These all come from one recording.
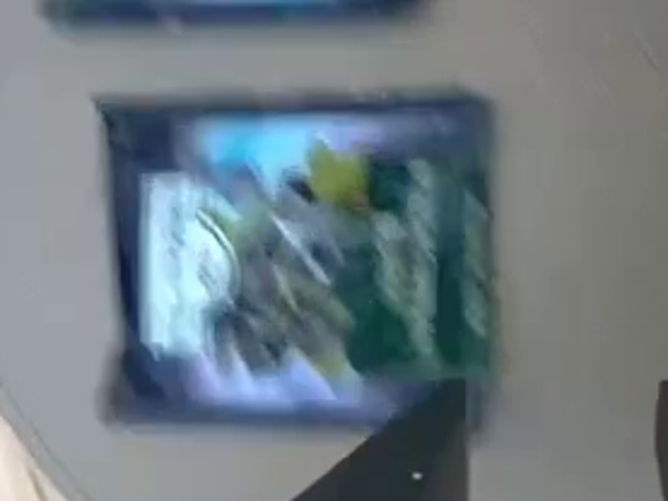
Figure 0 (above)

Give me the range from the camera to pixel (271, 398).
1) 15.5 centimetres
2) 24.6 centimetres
1
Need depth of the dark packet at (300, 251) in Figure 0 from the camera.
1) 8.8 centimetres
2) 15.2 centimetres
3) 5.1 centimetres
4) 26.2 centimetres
2
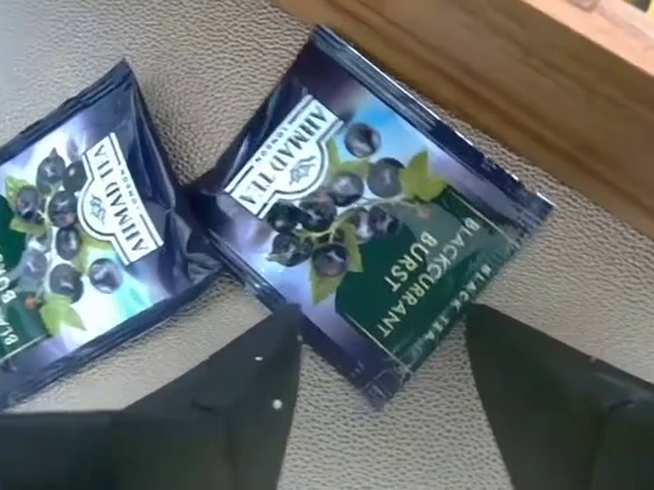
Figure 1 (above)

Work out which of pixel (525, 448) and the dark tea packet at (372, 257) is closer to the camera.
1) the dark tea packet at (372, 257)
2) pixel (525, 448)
2
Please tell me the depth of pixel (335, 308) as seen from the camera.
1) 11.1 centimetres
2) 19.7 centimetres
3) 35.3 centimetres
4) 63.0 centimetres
1
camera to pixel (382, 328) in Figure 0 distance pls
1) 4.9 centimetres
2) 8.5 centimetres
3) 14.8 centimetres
3
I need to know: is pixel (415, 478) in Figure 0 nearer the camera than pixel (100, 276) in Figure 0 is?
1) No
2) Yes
2
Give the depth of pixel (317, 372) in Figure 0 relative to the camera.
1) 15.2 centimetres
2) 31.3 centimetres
1
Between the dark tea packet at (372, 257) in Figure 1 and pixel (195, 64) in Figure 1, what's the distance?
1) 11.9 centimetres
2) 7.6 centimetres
2
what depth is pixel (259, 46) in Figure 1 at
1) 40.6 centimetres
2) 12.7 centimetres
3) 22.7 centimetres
2
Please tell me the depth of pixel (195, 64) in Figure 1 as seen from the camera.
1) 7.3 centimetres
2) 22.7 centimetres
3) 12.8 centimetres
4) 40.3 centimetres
3
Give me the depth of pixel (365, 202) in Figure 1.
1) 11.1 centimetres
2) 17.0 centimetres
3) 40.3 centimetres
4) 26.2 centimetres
1
